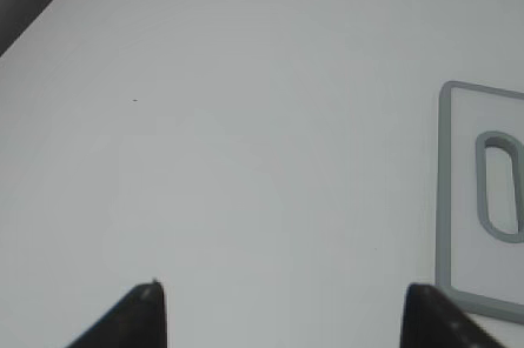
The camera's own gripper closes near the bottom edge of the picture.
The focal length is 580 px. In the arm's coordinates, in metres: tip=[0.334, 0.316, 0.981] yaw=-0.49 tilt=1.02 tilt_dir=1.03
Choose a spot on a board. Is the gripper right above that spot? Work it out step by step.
Board: pixel (444, 193)
Where the gripper would land: below the image
Gap right in the image ≈ 0.150 m
Gap up in the image ≈ 0.215 m
Image right, in the arm's axes = (cos(yaw), sin(yaw)) = (cos(-0.49), sin(-0.49)) = (0.882, -0.471)
Image up, in the arm's axes = (-sin(yaw), cos(yaw)) = (0.471, 0.882)
Move = gap right × image right + gap up × image up = 0.150 × (0.882, -0.471) + 0.215 × (0.471, 0.882) = (0.234, 0.119) m
Goal = tip + move = (0.334, 0.316) + (0.234, 0.119) = (0.568, 0.435) m
Distance to move = √(0.234² + 0.119²) = 0.263 m
Lined up (within 0.02 m)? 0.263 ≥ 0.02, so no
